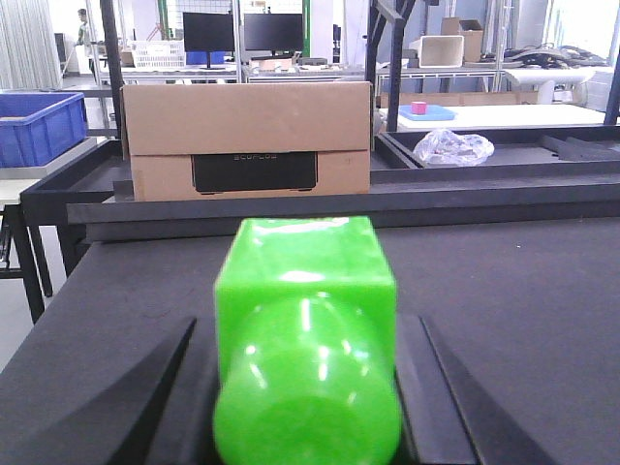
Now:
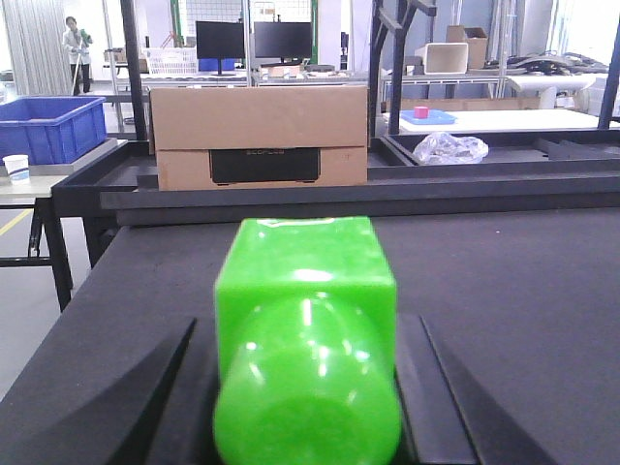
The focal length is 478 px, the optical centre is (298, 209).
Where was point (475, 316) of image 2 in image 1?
[504, 355]
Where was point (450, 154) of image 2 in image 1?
[452, 152]
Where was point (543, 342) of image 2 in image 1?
[589, 390]
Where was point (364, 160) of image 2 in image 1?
[367, 165]
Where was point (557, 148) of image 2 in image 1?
[566, 147]
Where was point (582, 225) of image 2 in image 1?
[608, 236]
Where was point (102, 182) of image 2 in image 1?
[77, 187]
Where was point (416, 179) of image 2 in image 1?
[421, 184]
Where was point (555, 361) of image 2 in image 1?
[606, 417]
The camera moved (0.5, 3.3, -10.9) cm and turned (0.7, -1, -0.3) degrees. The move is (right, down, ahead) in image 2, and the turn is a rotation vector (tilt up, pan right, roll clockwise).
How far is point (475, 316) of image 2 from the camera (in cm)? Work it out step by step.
Same point in image 1: (504, 355)
Lens distortion: small
With the camera's turn undone = (504, 355) rotated by (-0.7, 1, 0.3) degrees = (514, 364)
Disparity in y = 364 − 316 = 48 px
Pixels from centre = 364 − 209 = 155 px
Depth = (focal length × move down − pixels from centre × move ahead) / disparity = (478 × 3.3 − 155 × (-10.9)) / 48 = (1577.4 − (-1689.5)) / 48 = 3266.9 / 48 = 68.1 cm
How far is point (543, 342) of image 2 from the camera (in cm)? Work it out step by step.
Same point in image 1: (589, 390)
Lens distortion: small
With the camera's turn undone = (589, 390) rotated by (-0.7, 1, 0.3) degrees = (601, 400)
Disparity in x = 601 − 543 = 58 px
Pixels from centre = 601 − 298 = 303 px
Depth = (focal length × move right − pixels from centre × move ahead) / disparity = (478 × 0.5 − 303 × (-10.9)) / 58 = (239 − (-3302.7)) / 58 = 3541.7 / 58 = 61.1 cm
